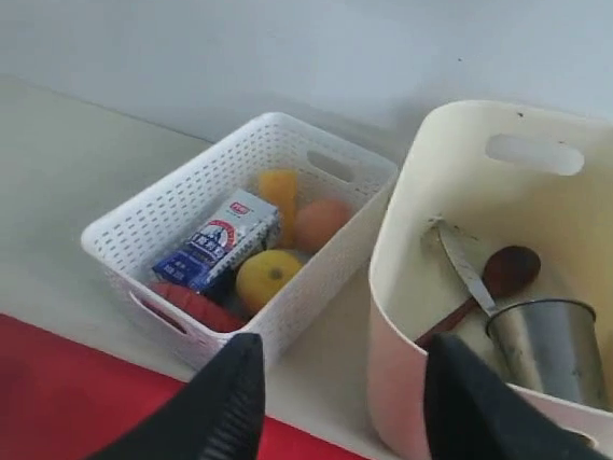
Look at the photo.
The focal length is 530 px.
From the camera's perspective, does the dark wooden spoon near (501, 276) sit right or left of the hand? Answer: Right.
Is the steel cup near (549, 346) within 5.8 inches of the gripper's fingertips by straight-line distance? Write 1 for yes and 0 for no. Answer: 0
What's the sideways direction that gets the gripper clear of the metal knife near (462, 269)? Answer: Left.
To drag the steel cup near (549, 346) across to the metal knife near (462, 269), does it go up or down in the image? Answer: Up.
